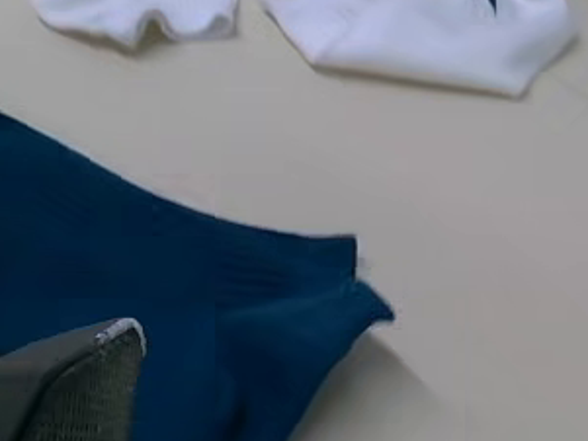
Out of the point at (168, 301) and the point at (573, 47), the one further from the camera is the point at (573, 47).
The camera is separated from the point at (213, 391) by 20.7 cm.
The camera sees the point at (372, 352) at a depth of 22.8 cm.
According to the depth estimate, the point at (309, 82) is 34.0 cm from the camera.
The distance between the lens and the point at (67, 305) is 23.5 cm.
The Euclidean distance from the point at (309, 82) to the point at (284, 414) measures 17.7 cm.
